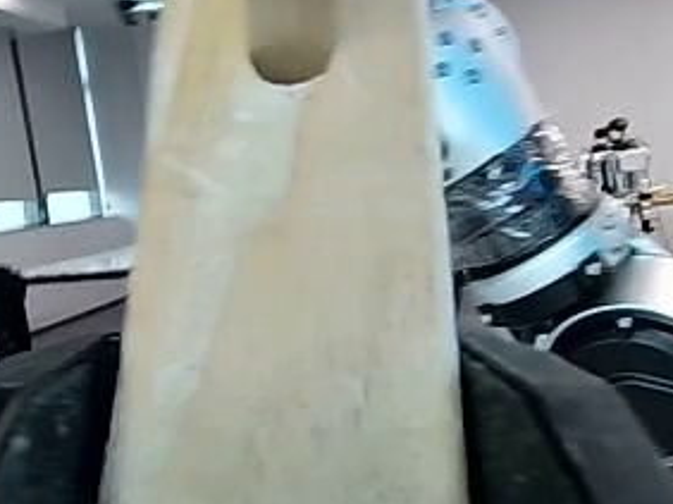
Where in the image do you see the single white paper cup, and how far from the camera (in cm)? No single white paper cup in view, so I can't say.
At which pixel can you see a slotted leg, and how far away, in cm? (282, 474), 7.5 centimeters
